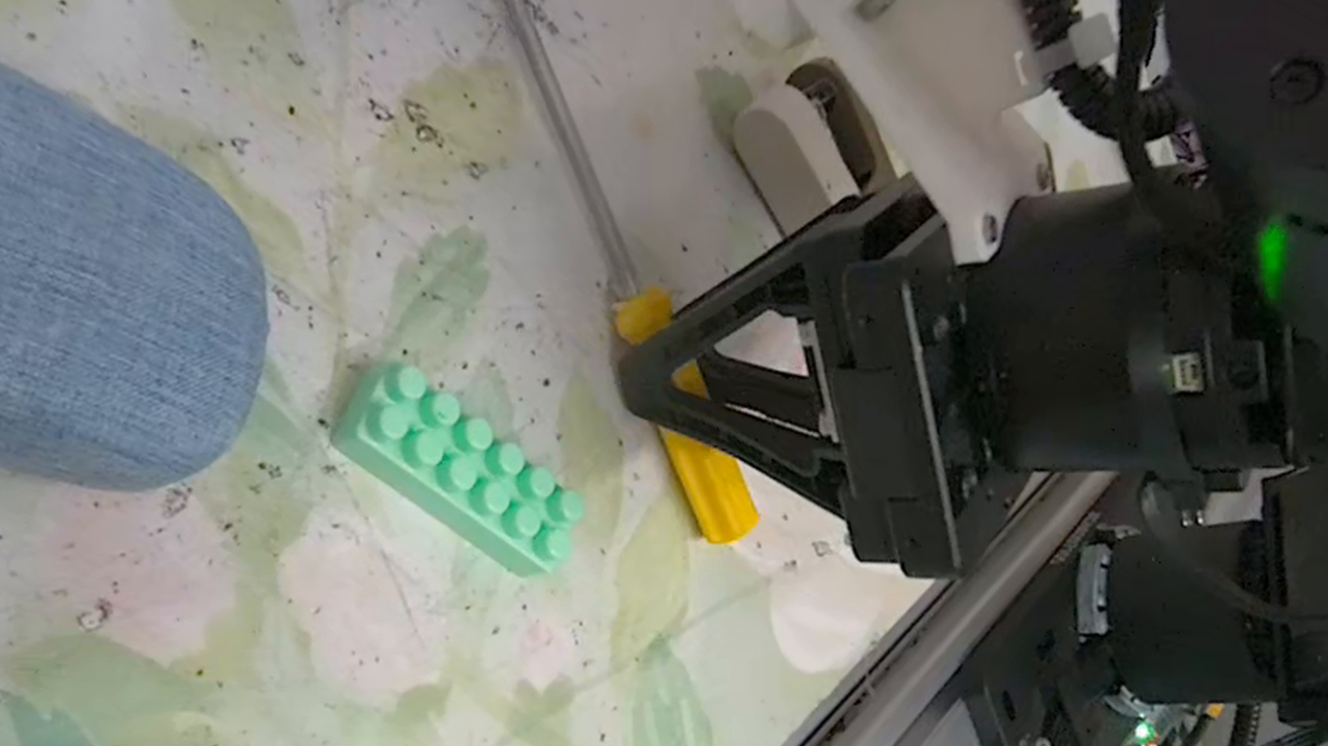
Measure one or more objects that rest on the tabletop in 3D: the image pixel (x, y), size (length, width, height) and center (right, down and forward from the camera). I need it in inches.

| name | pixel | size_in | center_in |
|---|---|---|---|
| green toy brick | [401, 429] | [2.2, 0.8, 0.6] | [-1.9, 0.9, 10.2] |

